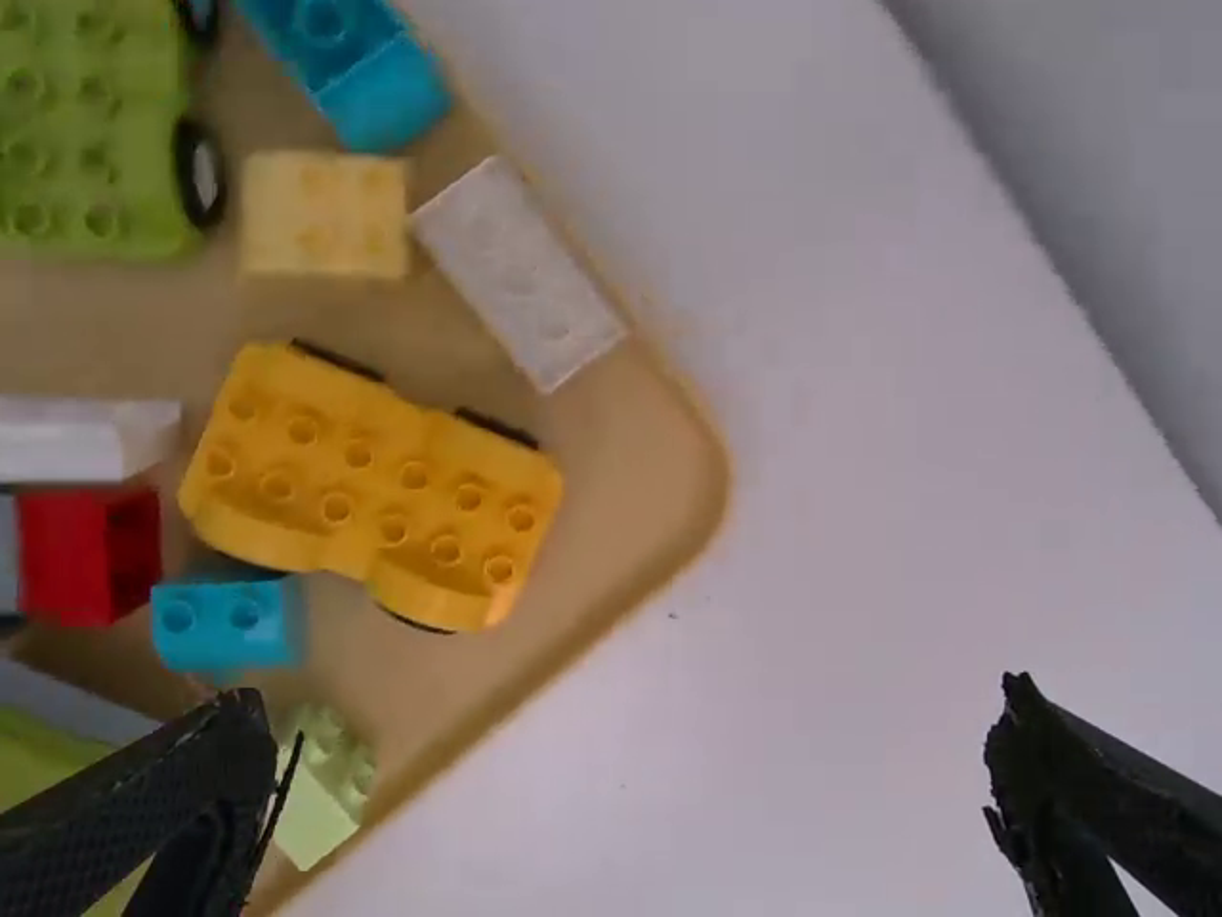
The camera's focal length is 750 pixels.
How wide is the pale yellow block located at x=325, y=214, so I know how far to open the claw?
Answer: 46 mm
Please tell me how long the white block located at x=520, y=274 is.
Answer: 64 mm
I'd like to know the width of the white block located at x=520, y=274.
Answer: 32 mm
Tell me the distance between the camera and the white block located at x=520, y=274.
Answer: 222 mm
